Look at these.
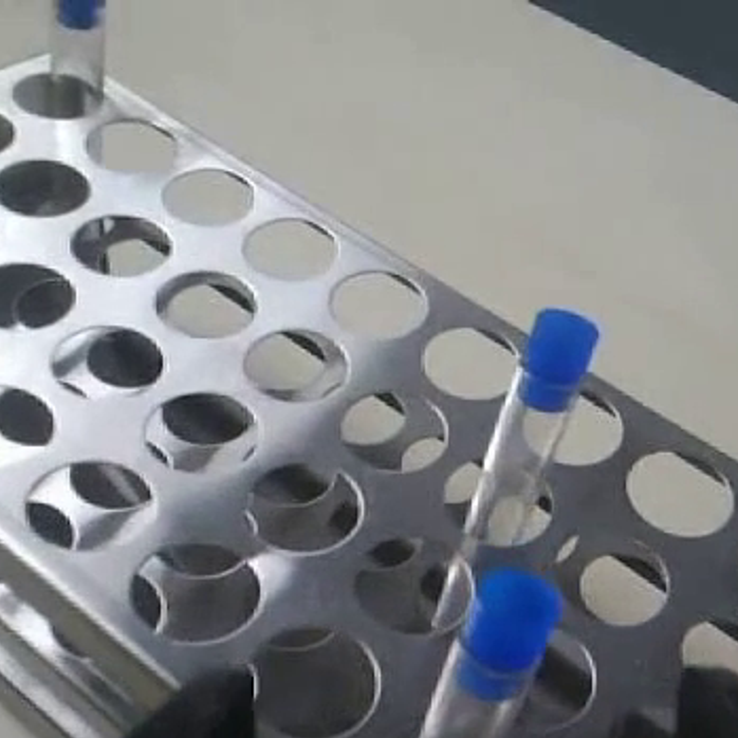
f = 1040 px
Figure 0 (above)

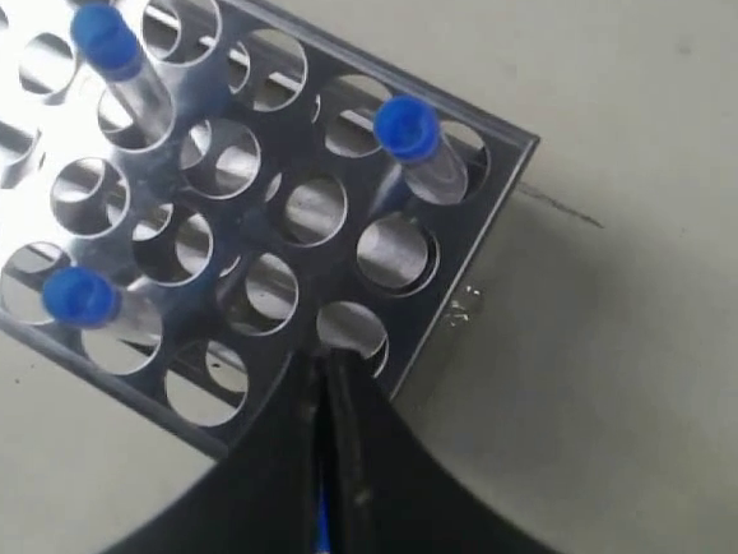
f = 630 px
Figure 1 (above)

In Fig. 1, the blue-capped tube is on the left.
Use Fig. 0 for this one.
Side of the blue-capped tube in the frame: right.
